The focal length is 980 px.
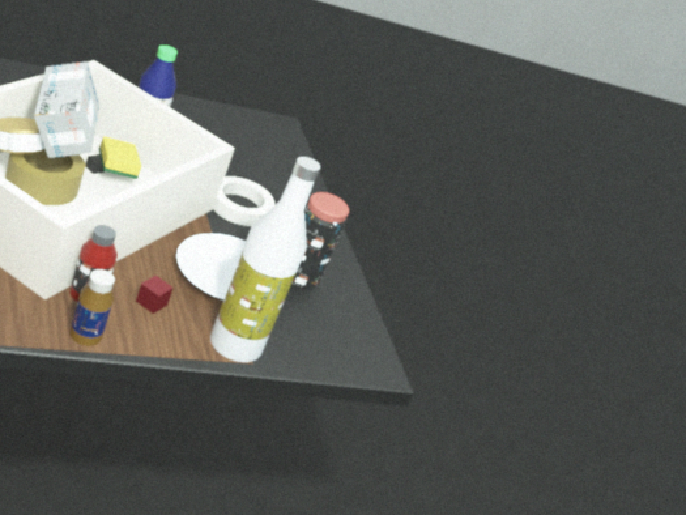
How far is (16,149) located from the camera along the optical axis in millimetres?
1408

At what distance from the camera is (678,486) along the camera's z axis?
2.621 m

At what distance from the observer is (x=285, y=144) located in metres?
1.900

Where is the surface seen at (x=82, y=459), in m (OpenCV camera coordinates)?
(-0.523, 0.406, 1.956)

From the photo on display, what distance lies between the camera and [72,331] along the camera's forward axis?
124.5 centimetres

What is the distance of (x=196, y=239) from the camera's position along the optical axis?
58.83 inches

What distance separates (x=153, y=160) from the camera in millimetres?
1624

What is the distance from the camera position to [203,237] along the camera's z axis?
4.937ft

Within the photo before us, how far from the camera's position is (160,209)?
1443 mm

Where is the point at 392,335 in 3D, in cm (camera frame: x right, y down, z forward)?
(13.4, 21.2, 269.7)

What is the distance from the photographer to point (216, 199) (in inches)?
63.26

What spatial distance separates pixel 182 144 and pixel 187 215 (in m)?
0.126

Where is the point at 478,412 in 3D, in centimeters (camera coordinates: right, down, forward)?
(34.8, 39.8, 256.2)
